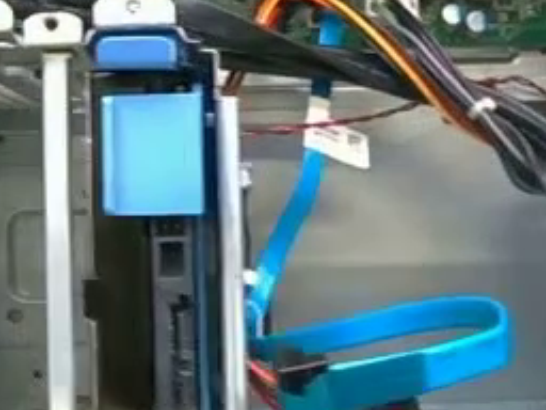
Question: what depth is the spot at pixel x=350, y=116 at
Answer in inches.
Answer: approx. 11.1 inches

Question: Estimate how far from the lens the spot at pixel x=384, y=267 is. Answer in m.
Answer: approx. 0.347 meters

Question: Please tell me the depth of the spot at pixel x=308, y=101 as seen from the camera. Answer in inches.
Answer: approx. 11.5 inches

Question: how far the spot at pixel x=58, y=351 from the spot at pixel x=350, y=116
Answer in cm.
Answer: approx. 13.6 centimeters

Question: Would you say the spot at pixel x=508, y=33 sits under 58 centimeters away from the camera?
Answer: yes

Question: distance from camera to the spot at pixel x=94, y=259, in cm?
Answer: approx. 18.5 centimeters

